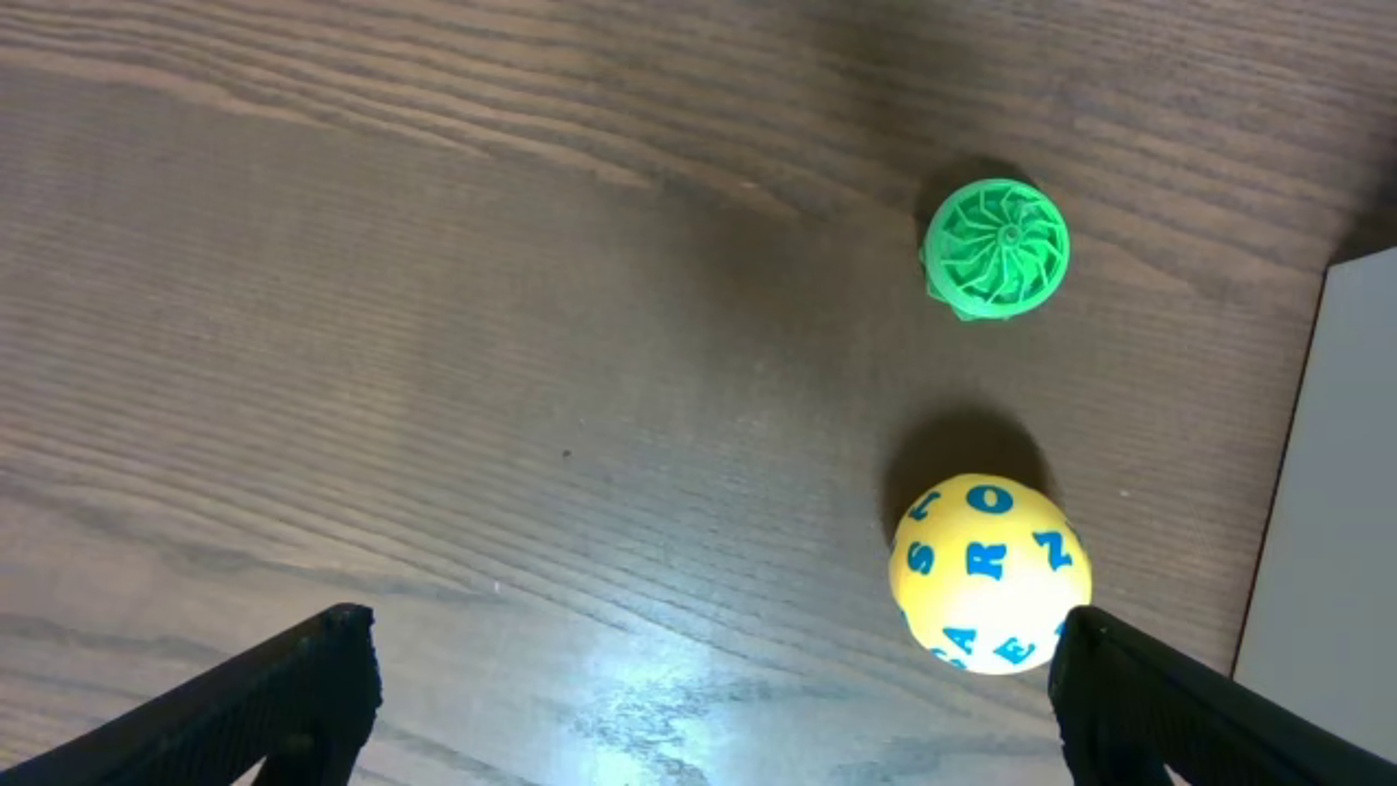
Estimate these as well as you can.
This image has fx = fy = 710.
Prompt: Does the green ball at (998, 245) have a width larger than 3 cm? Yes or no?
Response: Yes

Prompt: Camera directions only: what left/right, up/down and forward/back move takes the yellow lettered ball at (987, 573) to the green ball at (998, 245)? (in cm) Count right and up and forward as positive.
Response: (1.9, 10.9, 3.8)

